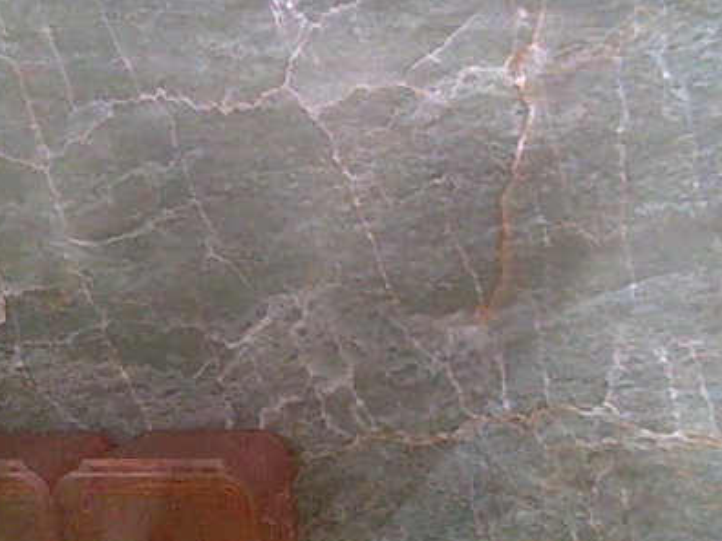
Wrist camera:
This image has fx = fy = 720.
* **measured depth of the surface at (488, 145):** 3.9 inches
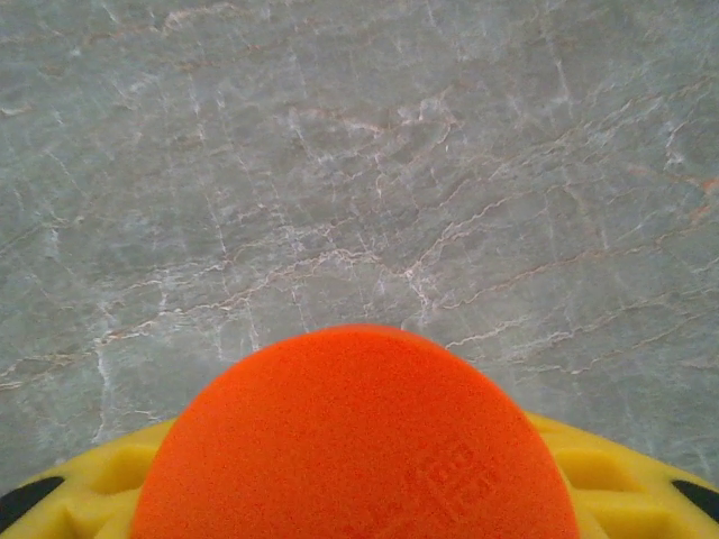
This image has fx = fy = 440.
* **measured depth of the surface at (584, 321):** 7.9 inches
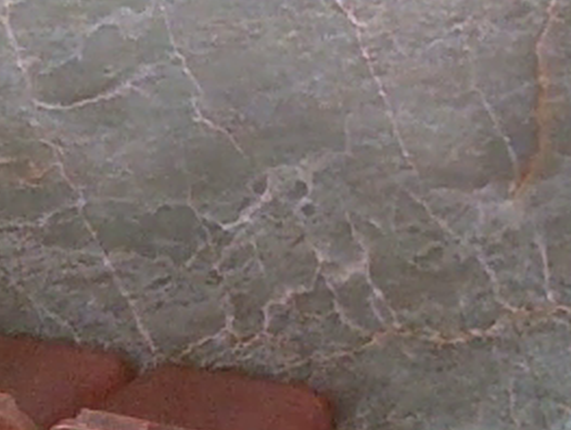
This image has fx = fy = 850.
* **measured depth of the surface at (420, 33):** 3.8 inches
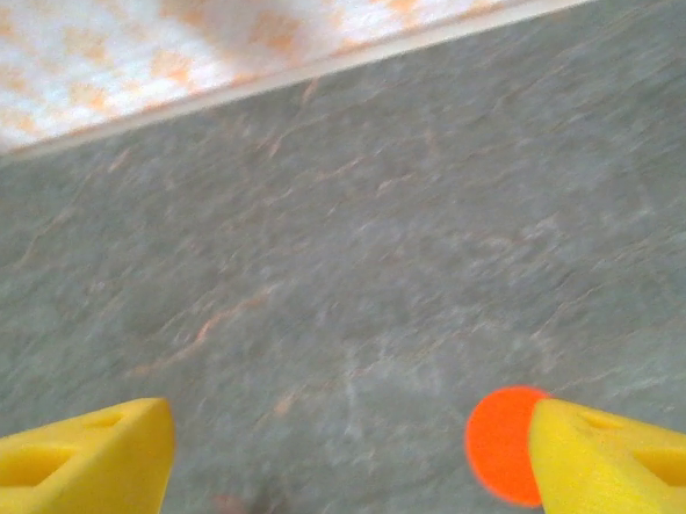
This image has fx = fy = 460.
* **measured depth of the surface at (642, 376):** 11.2 inches
